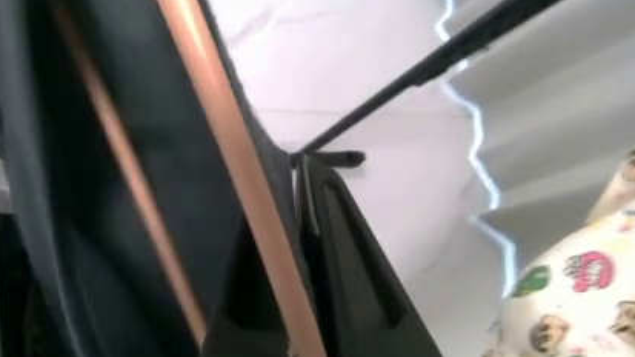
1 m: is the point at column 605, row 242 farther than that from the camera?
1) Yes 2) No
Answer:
2)
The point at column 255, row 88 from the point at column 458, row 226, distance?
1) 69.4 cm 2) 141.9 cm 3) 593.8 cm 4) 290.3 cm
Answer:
1)
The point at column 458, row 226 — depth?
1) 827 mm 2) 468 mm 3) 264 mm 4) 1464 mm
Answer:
4)
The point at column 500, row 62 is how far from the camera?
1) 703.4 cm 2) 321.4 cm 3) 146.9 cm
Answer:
3)
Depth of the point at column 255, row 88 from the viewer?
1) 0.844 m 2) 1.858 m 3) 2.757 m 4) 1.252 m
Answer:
4)
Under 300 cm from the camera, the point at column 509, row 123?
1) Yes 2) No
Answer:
1)
